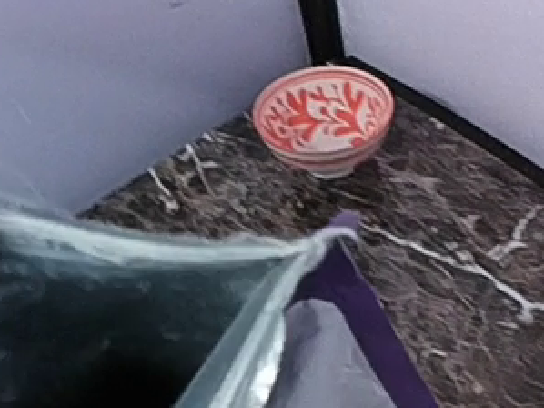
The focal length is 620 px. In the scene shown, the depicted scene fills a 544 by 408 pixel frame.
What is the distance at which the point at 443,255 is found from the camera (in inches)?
17.88

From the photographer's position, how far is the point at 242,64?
65.6 cm

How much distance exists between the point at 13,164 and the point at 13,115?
50 millimetres

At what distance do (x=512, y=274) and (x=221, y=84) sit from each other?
0.36 m

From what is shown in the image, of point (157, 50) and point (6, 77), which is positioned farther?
point (157, 50)

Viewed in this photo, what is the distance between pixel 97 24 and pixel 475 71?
33.7 cm

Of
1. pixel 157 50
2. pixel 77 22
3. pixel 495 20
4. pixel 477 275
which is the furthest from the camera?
pixel 157 50

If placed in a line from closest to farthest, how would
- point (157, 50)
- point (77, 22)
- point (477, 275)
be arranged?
1. point (477, 275)
2. point (77, 22)
3. point (157, 50)

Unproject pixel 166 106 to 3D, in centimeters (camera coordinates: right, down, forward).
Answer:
(-10.5, -9.9, 62.2)

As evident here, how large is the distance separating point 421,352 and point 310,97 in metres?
0.25

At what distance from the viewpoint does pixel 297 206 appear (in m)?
0.51

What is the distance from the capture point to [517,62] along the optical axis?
48.2 centimetres

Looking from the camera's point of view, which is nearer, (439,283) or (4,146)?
(439,283)

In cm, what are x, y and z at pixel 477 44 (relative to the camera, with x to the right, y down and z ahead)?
(17.9, -13.8, 51.1)

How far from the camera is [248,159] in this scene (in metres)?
0.56

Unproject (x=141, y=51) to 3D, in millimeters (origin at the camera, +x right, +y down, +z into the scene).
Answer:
(-120, -145, 572)

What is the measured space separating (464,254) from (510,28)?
0.18m

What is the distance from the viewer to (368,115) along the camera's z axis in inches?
20.81

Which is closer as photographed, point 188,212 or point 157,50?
point 188,212

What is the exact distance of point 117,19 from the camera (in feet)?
1.77

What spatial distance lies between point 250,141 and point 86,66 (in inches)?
6.53

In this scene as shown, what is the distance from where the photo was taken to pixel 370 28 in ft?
2.07

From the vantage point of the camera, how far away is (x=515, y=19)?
458mm
